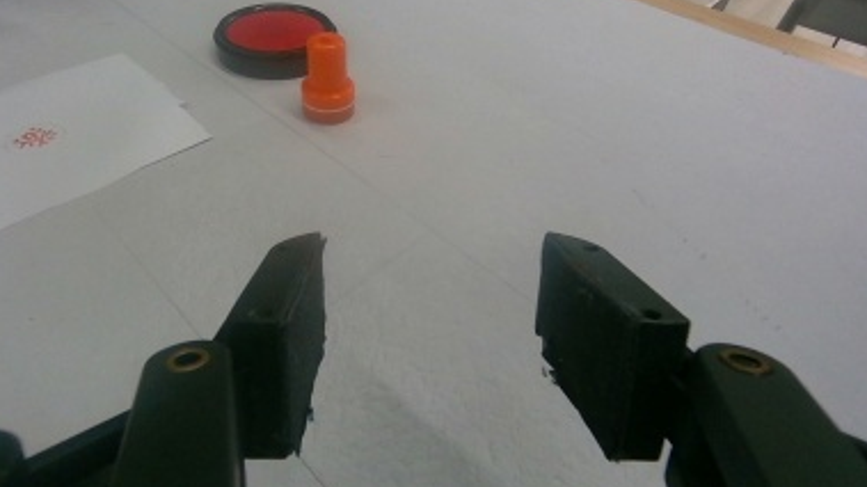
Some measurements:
Ignore everything else; how wide is the stamp located at (325, 78)? Reply in plain English.
=> Probably around 0.020 metres.
What size is the stamp located at (325, 78) along its longest edge? Reply in plain English.
=> It measures roughly 0.040 metres.
Estimate the camera's range to the stamp located at (325, 78). Reply in plain English.
=> Close to 0.229 metres.
